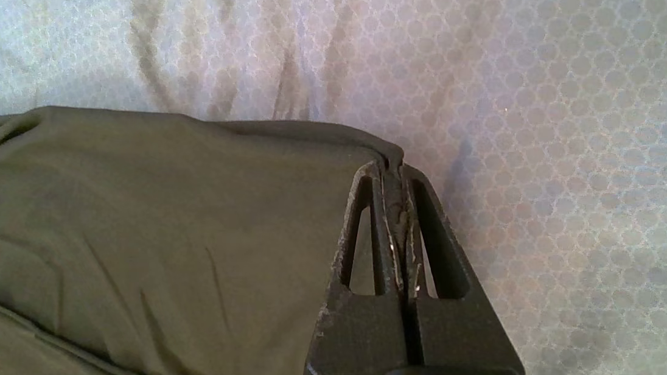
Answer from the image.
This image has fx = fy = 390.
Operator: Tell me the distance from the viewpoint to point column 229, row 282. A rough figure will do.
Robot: 209 mm
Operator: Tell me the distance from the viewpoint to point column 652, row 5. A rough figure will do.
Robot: 144 mm
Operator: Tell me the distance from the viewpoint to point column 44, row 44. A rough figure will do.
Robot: 264 mm
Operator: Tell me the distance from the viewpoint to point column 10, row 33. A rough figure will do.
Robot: 274 mm
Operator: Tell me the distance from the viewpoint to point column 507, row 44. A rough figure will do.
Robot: 164 mm
